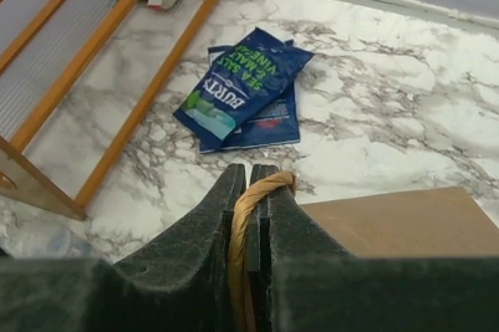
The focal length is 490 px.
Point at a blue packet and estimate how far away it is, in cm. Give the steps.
Pixel: (260, 66)
Edges: (193, 131), (282, 42)
Span in the image = √((282 − 193)² + (131 − 42)²) = 126 px
True span ≈ 17.9 cm
Distance = focal length × true span ÷ span in the image = 490 × 17.9 ÷ 126 = 69.6 cm
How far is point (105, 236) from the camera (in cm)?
62.4
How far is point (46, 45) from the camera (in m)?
0.672
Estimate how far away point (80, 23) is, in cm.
69.9
